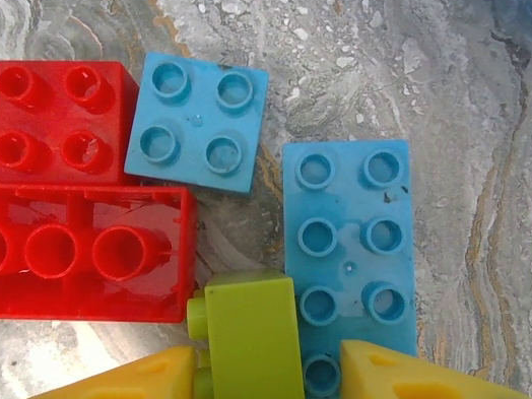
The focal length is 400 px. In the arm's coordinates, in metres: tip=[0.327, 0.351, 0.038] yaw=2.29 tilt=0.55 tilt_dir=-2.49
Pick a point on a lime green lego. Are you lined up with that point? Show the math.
Lime green lego: at (249, 392)
Where the gripper would land: (267, 362)
Gap right in the image ~ -0.005 m
Gap up in the image ~ -0.002 m
Image right, in the arm's axes = (cos(yaw), sin(yaw)) = (cos(2.29), sin(2.29)) = (-0.659, 0.752)
Image up, in the arm's axes = (-sin(yaw), cos(yaw)) = (-0.752, -0.659)
Move = gap right * image right + gap up * image up = -0.005 * (-0.659, 0.752) + (-0.002) * (-0.752, -0.659) = (0.005, -0.002) m
Target = tip + move = (0.327, 0.351) + (0.005, -0.002) = (0.332, 0.349) m
Length of the move = sqrt(0.005**2 + (-0.002)**2) = 0.005 m
Lined up (within 0.02 m)? 0.005 < 0.02, so yes
